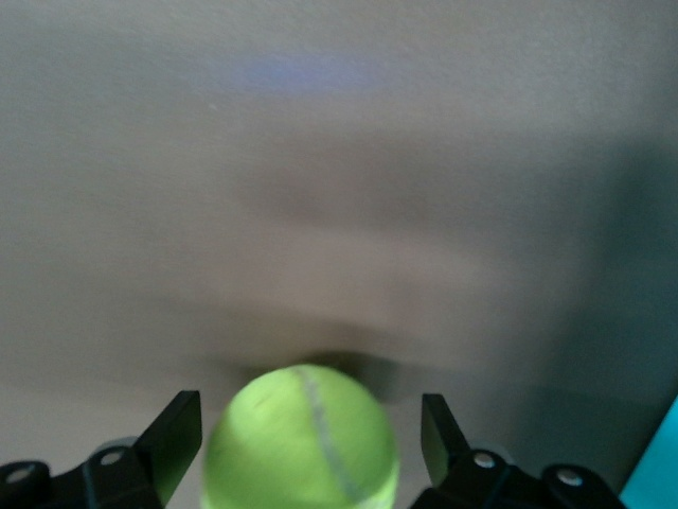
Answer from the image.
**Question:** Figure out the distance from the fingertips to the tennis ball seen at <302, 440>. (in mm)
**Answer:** 43 mm.

